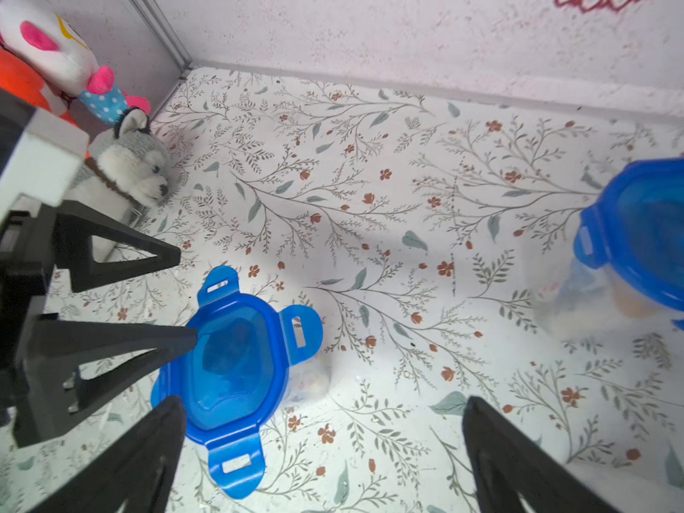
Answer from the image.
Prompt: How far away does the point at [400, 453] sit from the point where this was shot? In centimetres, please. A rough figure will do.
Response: I'd estimate 27 cm.

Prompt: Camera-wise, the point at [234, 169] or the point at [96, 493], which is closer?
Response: The point at [96, 493].

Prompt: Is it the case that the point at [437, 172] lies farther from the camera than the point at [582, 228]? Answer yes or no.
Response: Yes.

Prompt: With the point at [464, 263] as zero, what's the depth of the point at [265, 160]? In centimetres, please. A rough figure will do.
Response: It's 13 cm farther away.

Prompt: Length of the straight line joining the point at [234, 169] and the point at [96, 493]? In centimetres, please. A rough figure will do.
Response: That's roughly 46 cm.

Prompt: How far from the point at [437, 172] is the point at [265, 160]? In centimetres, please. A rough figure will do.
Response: roughly 26 cm

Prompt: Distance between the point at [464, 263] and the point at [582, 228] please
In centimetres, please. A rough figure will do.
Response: Just about 15 cm.

